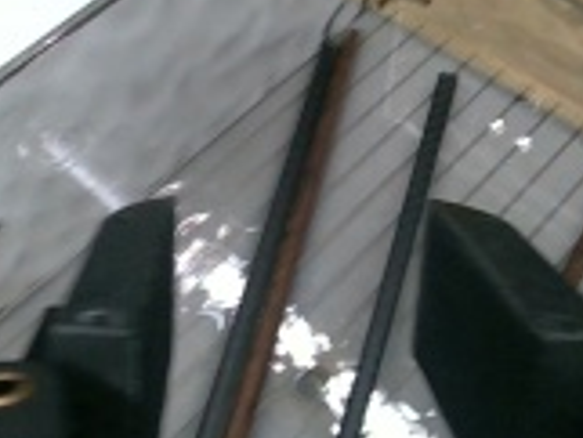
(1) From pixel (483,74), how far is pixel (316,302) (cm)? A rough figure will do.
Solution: approximately 9 centimeters
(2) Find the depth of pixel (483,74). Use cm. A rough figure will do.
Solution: approximately 25 centimeters
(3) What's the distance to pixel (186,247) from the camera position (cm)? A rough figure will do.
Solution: approximately 22 centimeters
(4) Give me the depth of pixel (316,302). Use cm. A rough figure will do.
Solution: approximately 21 centimeters
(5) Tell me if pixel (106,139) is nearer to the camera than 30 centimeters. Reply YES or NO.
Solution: YES
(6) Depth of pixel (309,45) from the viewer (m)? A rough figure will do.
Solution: approximately 0.25 meters
